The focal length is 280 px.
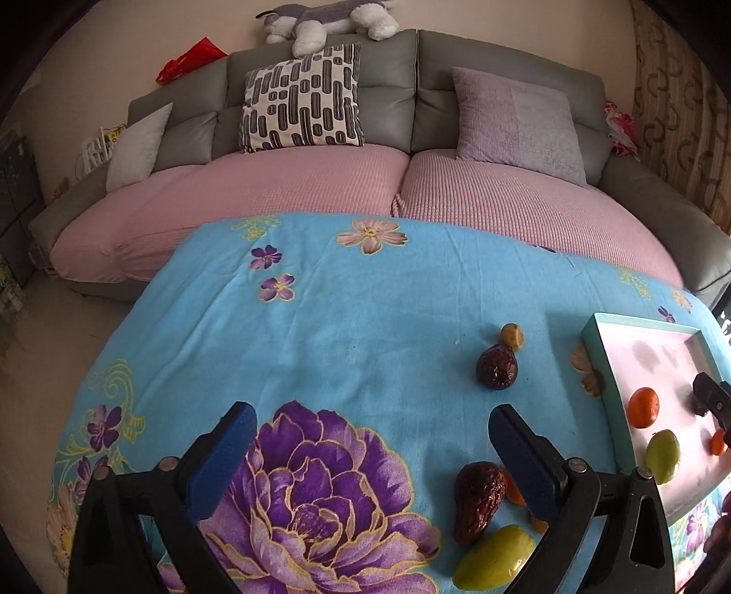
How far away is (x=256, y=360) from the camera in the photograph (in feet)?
0.734

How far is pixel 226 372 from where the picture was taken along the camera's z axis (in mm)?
213

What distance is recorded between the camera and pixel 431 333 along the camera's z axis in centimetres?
24.6

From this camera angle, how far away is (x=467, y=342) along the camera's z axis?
240 millimetres

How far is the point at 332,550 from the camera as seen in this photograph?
5.14 inches

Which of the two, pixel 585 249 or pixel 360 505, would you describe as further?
pixel 585 249

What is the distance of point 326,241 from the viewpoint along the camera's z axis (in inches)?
13.24

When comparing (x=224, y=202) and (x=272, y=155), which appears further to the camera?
(x=272, y=155)

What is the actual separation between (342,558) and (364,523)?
28 mm

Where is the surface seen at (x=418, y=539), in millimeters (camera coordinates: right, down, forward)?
(30, 136, 136)

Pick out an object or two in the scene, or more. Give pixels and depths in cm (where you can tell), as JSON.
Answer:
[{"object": "blue flowered cloth", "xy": [320, 328], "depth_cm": 24.9}, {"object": "wrinkled dark date", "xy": [479, 501], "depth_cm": 13.1}, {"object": "green fruit", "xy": [495, 564]}]

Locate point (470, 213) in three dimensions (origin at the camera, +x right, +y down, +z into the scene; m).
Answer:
(0.166, -0.181, 0.420)

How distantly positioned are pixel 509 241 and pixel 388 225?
0.171 meters

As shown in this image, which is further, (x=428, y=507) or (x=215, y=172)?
(x=215, y=172)

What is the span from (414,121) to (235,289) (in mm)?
839

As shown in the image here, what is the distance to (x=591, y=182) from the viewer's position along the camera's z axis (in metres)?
0.666

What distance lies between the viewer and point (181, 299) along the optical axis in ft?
0.872

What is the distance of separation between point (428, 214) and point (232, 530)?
0.480 m
